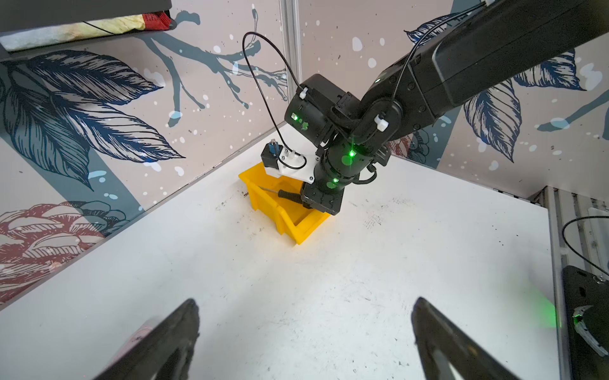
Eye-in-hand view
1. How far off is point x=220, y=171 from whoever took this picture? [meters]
0.584 m
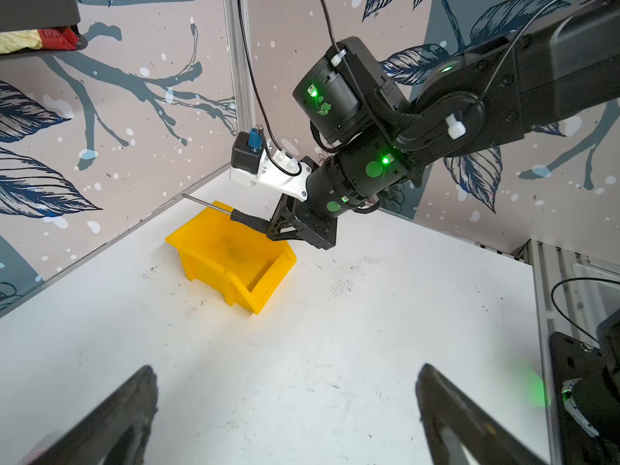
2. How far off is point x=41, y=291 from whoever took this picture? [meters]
0.409 m
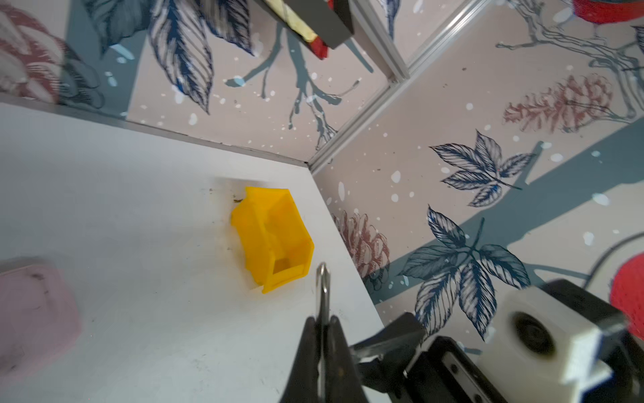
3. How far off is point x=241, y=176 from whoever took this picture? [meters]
0.553 m
